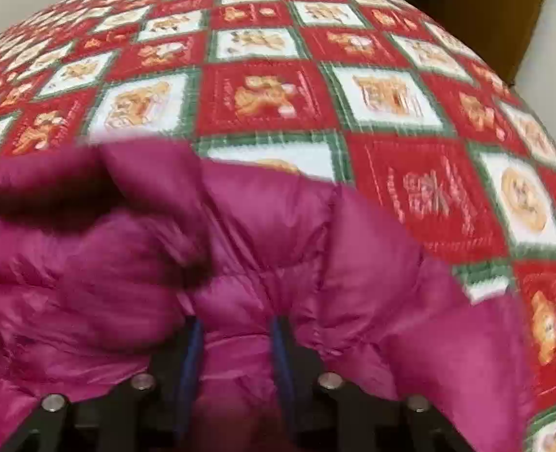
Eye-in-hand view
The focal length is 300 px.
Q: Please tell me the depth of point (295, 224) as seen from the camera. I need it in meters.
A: Approximately 0.113 m.
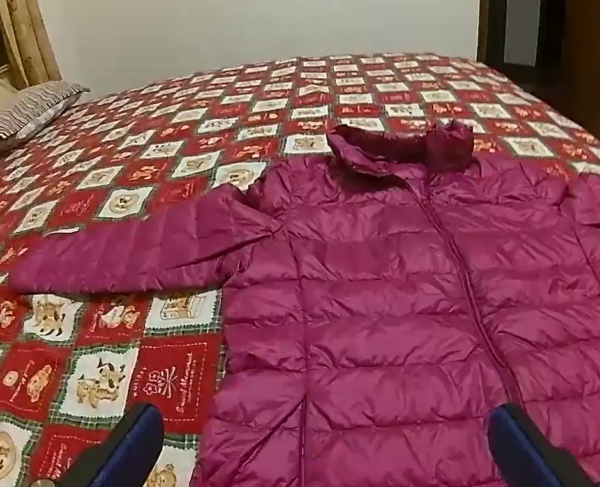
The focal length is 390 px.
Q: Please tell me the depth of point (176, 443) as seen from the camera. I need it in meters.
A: Approximately 0.258 m.
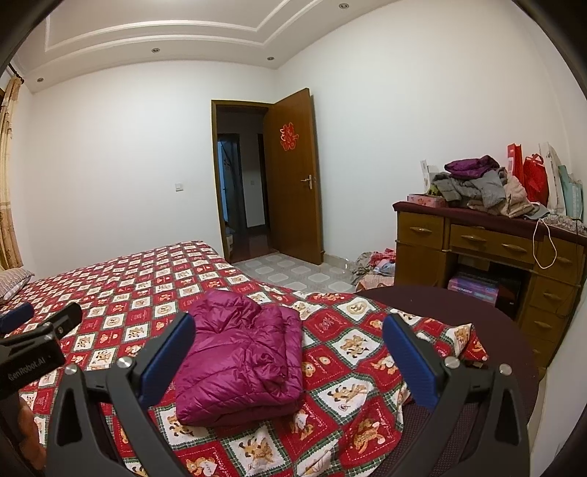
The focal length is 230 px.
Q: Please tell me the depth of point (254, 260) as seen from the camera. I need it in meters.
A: Approximately 2.897 m.
